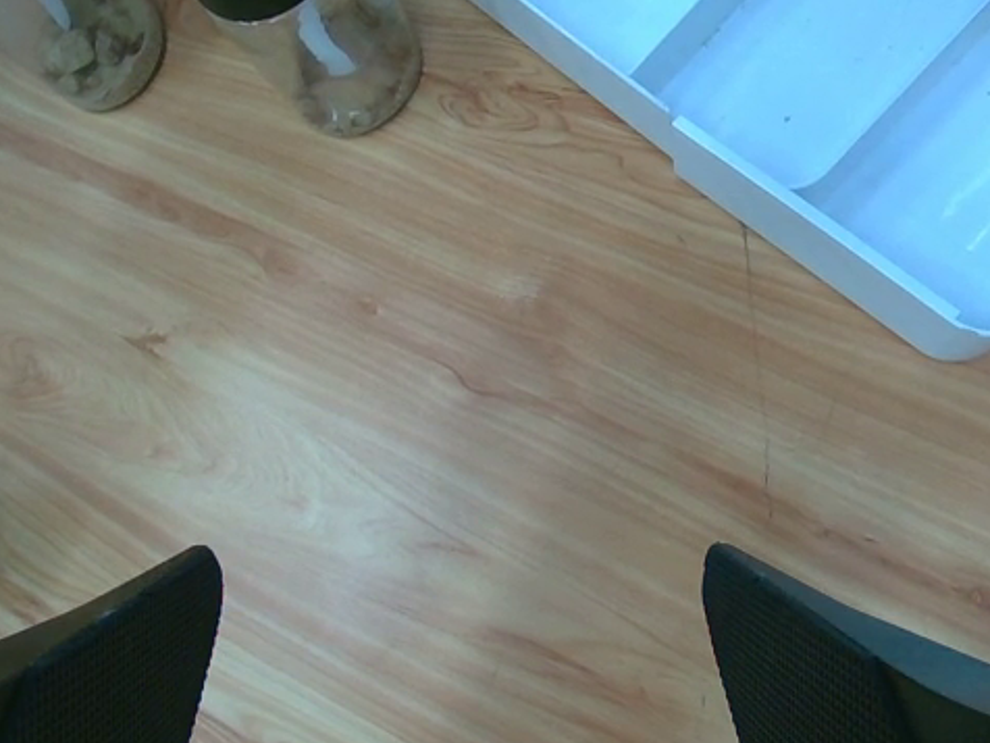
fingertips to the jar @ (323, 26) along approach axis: 229 millimeters
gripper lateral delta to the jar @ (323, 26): 53 millimeters left
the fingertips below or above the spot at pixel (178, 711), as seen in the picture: above
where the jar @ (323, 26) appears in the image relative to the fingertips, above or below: above
